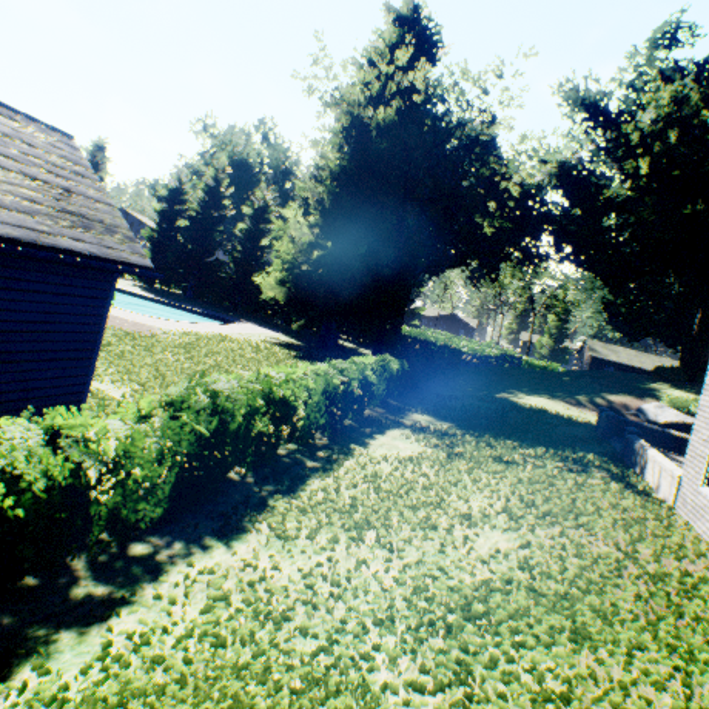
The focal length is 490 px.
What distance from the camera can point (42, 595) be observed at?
17.9 ft

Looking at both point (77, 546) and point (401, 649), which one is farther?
point (77, 546)

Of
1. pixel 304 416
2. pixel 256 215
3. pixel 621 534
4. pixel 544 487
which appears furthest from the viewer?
pixel 256 215

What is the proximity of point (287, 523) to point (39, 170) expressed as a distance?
7.56 meters

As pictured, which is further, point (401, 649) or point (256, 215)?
point (256, 215)

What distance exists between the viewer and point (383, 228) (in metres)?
31.1

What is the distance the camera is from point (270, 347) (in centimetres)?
2847

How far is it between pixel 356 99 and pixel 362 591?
30399 mm

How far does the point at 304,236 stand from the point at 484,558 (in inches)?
1098

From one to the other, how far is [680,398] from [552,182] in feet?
85.9

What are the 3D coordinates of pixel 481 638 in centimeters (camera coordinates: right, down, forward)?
(138, 300, 551)

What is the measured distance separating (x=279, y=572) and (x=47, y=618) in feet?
7.95

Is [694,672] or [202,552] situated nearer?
[694,672]

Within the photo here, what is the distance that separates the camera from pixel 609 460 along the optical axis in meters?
14.8

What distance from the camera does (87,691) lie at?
14.3ft

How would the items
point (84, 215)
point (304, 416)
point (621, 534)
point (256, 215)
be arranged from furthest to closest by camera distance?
point (256, 215), point (304, 416), point (84, 215), point (621, 534)

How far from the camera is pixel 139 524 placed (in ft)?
23.6

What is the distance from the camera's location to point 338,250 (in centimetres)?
3148

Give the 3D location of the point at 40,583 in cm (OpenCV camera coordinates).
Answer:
(-328, 237, 564)

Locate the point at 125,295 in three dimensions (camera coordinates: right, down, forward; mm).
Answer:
(-18548, -5057, 41048)

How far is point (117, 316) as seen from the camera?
2598 centimetres

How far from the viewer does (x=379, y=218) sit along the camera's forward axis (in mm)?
31471

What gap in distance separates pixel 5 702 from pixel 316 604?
9.05 feet
